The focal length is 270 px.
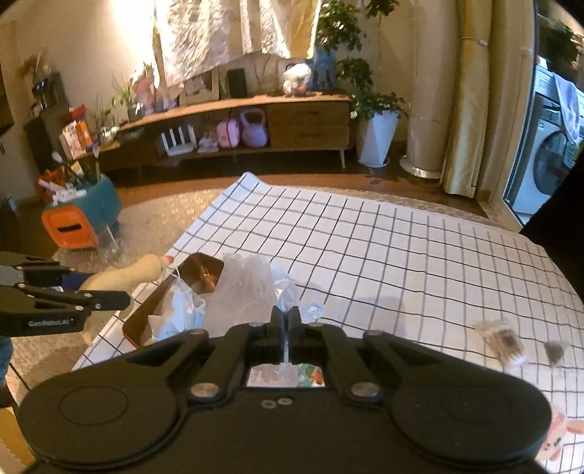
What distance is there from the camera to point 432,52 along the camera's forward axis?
1.036 m

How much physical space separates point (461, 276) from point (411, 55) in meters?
1.615

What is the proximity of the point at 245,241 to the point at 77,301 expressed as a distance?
1.231 feet

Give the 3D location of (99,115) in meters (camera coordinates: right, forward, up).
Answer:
(-1.670, 1.770, 1.193)

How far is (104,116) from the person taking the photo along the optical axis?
1.773 metres

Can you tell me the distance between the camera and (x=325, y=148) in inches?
63.68

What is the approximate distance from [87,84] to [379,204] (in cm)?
259.1

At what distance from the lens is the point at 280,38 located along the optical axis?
1.317 meters

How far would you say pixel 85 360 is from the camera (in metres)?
0.328

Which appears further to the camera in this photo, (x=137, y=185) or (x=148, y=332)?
(x=137, y=185)

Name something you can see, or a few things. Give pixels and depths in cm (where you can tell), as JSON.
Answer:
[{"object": "orange-and-teal bin", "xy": [80, 219], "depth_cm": 48.1}, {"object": "checked cloth", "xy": [383, 248], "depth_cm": 47.9}, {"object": "duck", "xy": [135, 274], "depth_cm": 24.1}, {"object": "box", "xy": [201, 270], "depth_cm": 44.4}, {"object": "crumpled clear plastic bag", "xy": [248, 288]}]

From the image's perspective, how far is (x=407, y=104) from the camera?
1.434 meters

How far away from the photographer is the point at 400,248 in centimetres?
47.5

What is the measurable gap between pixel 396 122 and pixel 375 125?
0.557ft

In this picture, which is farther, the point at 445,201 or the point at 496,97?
the point at 445,201

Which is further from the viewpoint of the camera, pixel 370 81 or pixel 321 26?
pixel 370 81

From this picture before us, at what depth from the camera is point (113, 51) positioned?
1384 mm

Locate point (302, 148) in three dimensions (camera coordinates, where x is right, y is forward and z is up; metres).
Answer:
(0.098, 1.634, 0.639)
